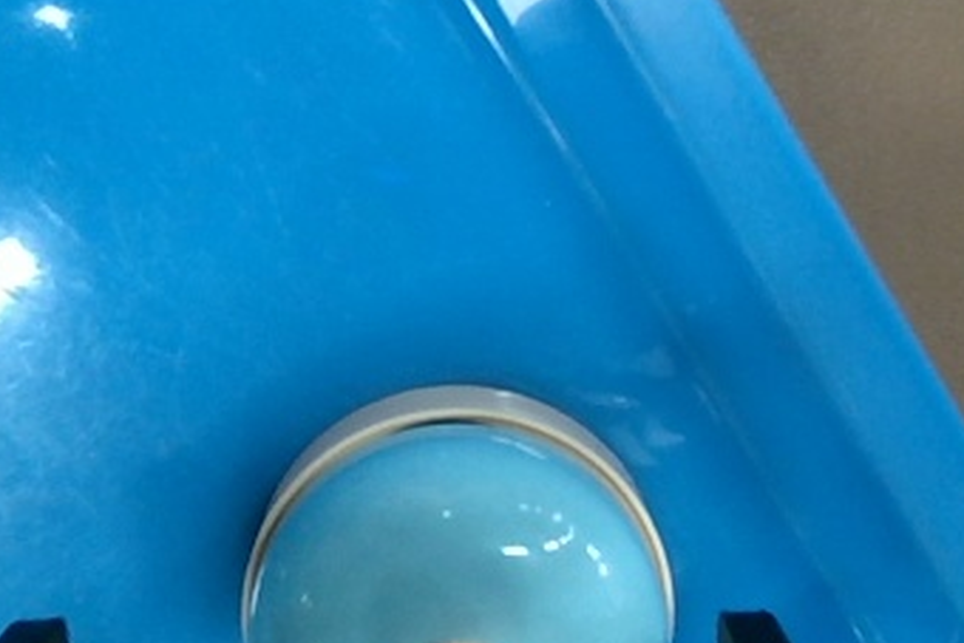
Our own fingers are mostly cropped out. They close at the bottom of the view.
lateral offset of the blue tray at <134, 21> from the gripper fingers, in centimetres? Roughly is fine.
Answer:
About 4 cm left, I think.
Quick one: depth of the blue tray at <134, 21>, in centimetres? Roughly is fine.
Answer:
Roughly 16 cm.
